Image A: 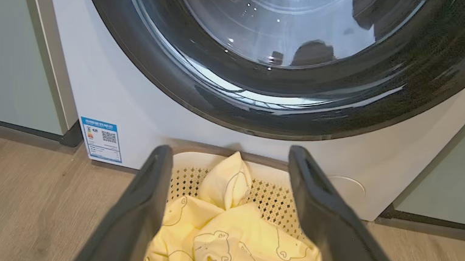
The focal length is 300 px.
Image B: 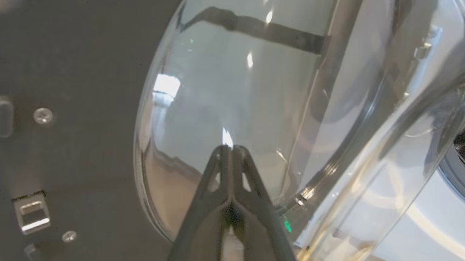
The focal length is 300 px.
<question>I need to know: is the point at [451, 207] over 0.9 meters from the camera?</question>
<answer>no</answer>
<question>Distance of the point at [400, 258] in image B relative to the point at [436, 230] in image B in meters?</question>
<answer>0.087 meters</answer>
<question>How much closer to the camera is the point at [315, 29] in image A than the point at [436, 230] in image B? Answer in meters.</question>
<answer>0.108 meters</answer>
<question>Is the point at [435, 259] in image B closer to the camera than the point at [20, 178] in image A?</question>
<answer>yes</answer>
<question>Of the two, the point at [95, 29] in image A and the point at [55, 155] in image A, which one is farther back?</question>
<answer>the point at [55, 155] in image A</answer>
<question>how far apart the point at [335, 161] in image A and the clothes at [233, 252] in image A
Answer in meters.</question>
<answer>0.225 meters</answer>
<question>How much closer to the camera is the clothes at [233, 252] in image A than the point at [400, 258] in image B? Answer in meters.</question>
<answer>0.117 meters</answer>
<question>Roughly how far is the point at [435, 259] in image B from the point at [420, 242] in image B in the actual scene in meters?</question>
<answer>0.036 meters</answer>
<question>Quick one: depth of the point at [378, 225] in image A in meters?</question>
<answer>0.639 meters</answer>
